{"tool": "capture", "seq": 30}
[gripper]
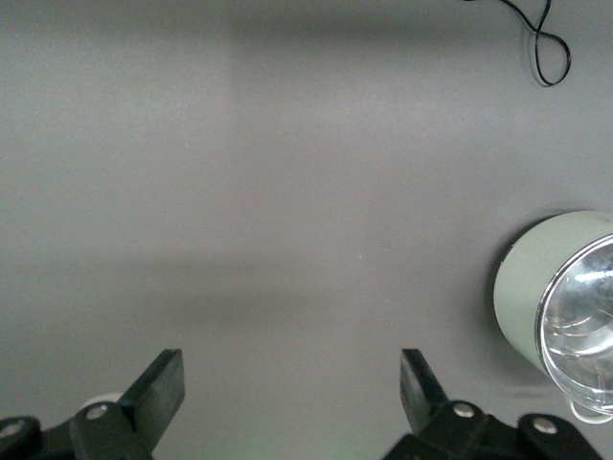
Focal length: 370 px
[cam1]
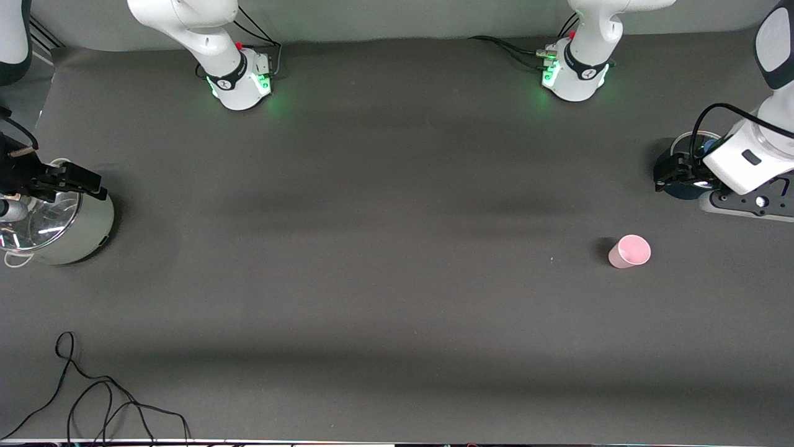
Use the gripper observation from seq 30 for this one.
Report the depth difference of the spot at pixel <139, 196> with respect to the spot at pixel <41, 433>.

0.458 metres.

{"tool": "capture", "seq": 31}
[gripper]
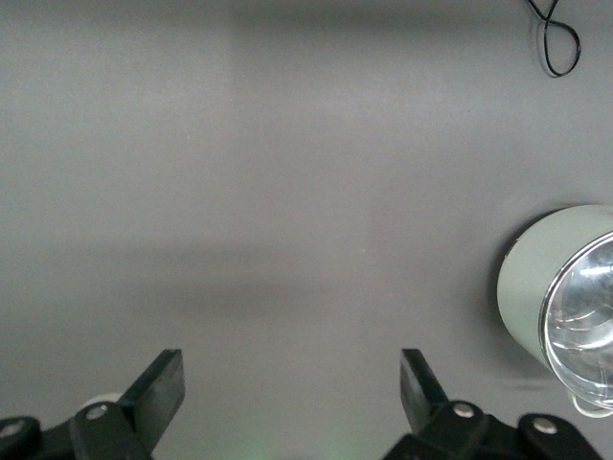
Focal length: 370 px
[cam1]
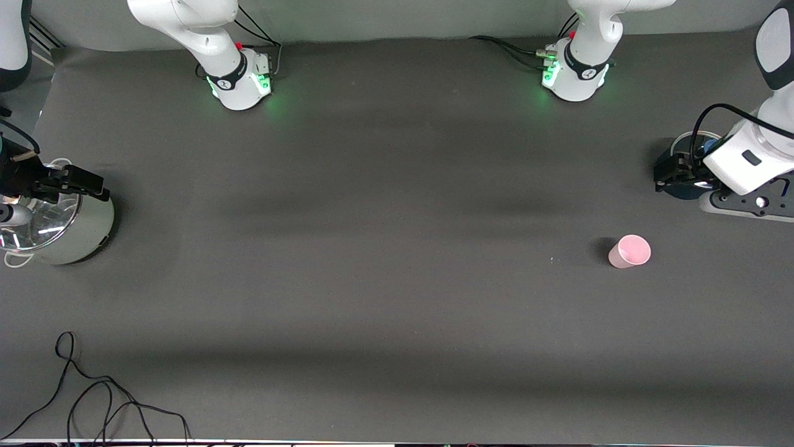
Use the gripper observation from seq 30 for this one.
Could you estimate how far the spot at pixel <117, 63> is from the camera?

0.523 metres.

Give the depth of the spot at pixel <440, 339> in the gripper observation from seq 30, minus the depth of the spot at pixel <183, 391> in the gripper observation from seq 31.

0.440 metres.

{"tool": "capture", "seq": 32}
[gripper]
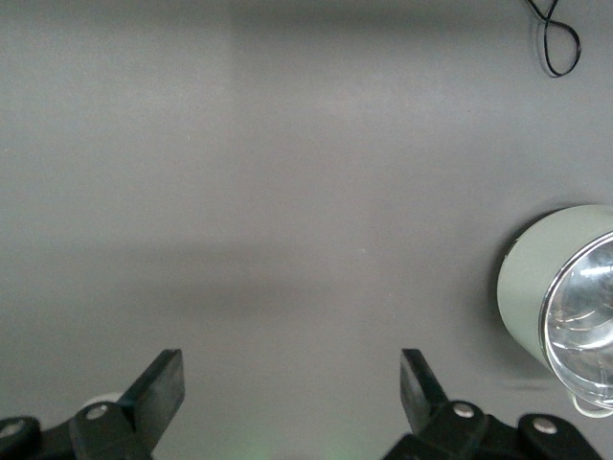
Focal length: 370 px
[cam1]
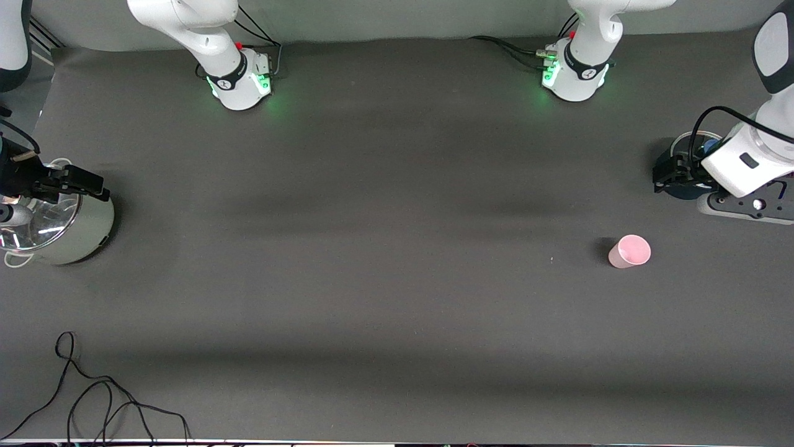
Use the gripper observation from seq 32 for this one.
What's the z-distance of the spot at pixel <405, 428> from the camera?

0.638 metres.

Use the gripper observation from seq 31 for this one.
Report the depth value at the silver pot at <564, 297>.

0.549 metres.

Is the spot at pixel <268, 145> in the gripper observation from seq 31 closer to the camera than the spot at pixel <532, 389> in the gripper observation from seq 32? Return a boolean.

True

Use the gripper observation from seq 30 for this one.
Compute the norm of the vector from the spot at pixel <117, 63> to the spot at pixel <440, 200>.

0.509 metres.

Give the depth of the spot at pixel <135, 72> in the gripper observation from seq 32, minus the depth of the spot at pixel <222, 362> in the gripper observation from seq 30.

-0.093 metres.

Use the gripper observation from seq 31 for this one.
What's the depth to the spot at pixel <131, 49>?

0.511 metres.

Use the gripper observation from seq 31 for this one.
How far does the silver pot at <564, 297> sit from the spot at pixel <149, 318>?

0.645 metres.

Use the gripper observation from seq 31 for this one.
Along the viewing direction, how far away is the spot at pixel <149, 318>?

0.601 metres.

